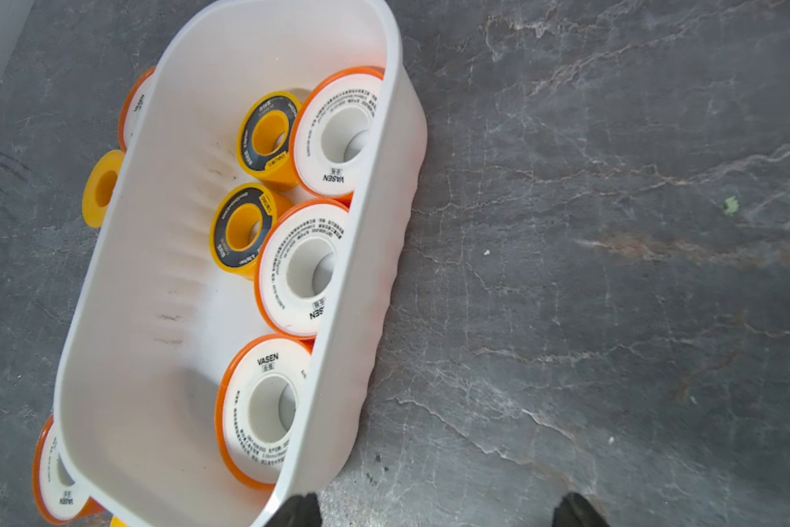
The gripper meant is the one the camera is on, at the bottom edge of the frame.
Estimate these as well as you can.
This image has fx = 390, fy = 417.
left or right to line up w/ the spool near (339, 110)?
Left.
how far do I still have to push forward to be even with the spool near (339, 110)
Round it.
18 centimetres.
